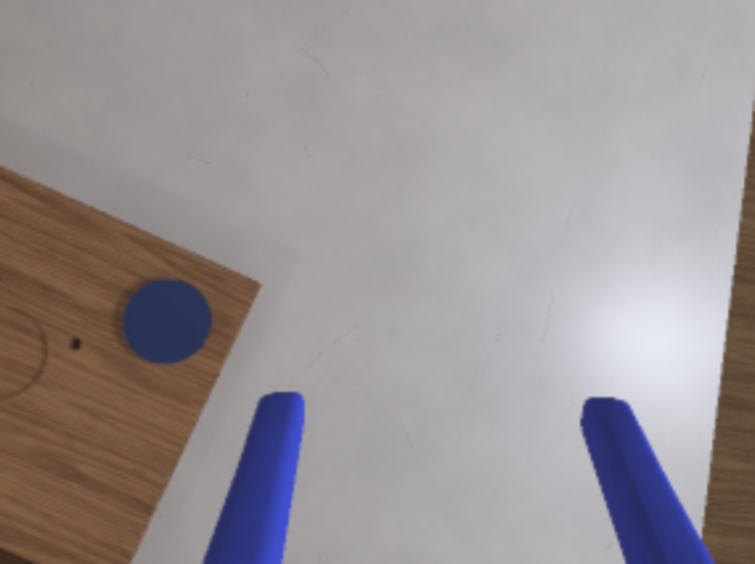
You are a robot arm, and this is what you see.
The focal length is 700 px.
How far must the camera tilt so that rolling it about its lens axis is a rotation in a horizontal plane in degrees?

3

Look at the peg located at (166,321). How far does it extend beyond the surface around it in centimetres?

0.7

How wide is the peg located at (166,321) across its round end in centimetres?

4.6

